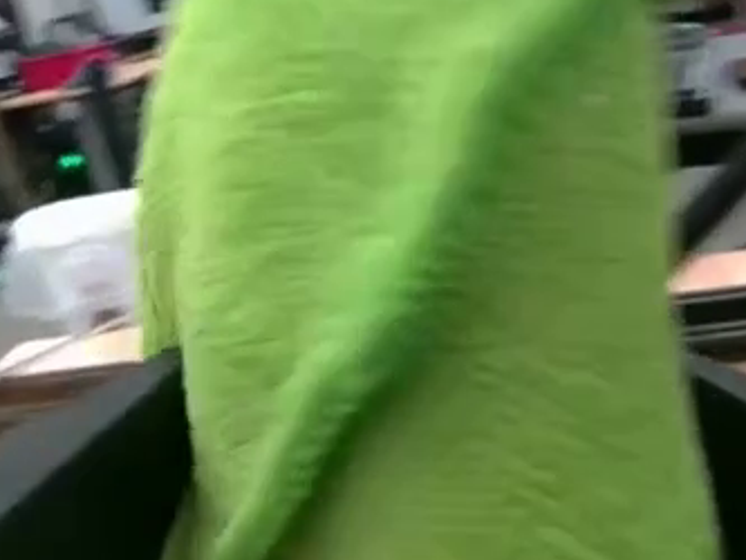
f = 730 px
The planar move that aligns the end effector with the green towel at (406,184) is 6 mm to the left and 37 mm up.
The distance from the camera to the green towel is 78 mm.
